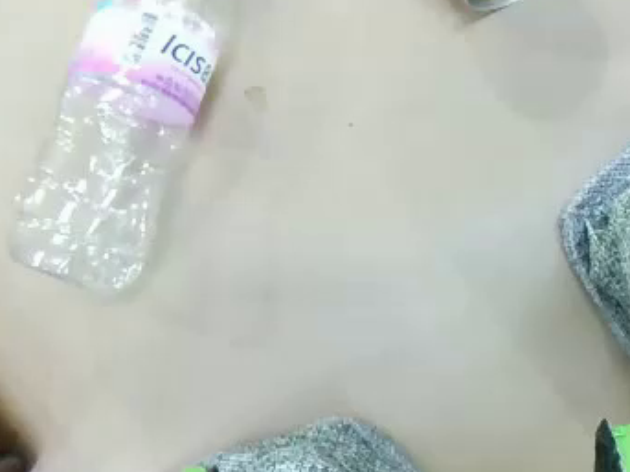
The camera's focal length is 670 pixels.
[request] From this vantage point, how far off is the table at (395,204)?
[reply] The depth of the table at (395,204) is 0.257 m.
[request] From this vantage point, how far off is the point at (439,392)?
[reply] The depth of the point at (439,392) is 0.241 m.
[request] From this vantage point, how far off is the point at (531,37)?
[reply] The depth of the point at (531,37) is 0.253 m.
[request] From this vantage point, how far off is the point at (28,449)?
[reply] The depth of the point at (28,449) is 0.284 m.
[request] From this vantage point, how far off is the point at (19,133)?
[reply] The depth of the point at (19,133) is 0.312 m.
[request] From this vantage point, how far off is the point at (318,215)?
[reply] The depth of the point at (318,215) is 0.264 m.
